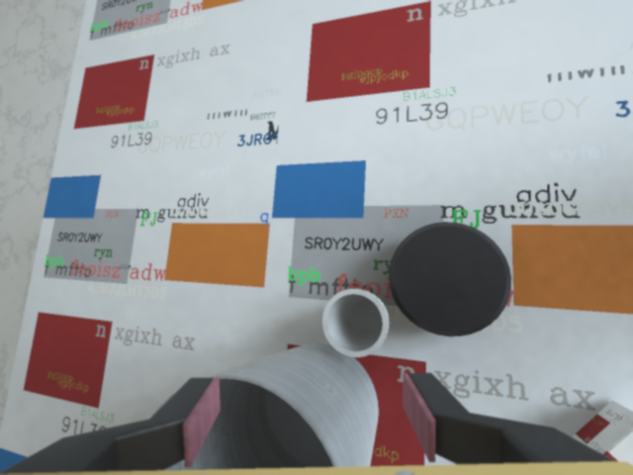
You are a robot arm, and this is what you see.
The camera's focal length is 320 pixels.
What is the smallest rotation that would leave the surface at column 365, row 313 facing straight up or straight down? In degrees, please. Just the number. 0
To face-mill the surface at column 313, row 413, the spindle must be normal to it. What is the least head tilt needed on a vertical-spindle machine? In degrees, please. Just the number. 89
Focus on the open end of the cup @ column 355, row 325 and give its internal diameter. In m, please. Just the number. 0.04
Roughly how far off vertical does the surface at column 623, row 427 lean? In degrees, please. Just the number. 0
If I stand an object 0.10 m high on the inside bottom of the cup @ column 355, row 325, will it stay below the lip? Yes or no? No.
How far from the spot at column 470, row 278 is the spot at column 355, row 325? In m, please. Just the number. 0.10
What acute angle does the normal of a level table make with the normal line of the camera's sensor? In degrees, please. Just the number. 20
